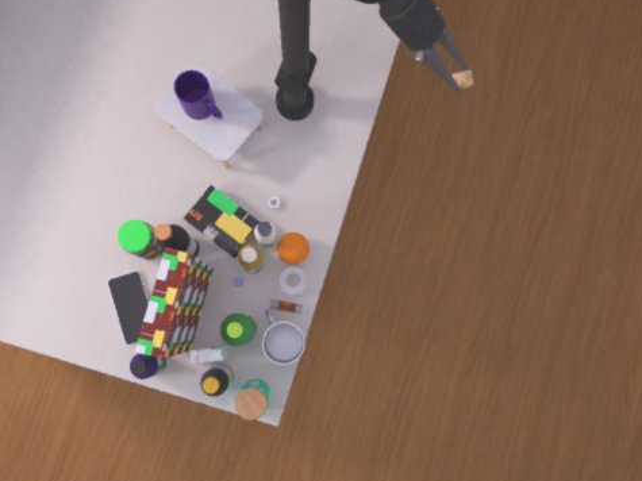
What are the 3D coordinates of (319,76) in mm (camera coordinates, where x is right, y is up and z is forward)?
(-4, 390, 1308)

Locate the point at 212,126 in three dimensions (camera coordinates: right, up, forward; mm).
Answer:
(-232, 244, 1172)

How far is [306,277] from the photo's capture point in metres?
1.216

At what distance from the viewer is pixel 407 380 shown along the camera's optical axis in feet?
6.371

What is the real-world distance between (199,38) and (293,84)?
0.347 m

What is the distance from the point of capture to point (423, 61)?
86.3cm

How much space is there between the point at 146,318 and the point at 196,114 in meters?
0.447

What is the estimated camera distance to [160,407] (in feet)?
6.162

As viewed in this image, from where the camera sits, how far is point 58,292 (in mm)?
1198

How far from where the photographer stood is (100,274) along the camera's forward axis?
1209 millimetres

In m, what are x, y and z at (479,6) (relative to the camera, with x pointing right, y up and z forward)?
(0.622, 0.923, 2.174)

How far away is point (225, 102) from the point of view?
118.1 centimetres

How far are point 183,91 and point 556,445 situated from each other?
5.729 feet

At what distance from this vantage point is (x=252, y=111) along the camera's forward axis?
1.182 m

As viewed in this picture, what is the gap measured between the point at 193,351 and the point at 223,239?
0.250m

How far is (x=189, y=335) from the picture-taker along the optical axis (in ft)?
3.733

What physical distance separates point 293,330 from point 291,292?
0.282 feet
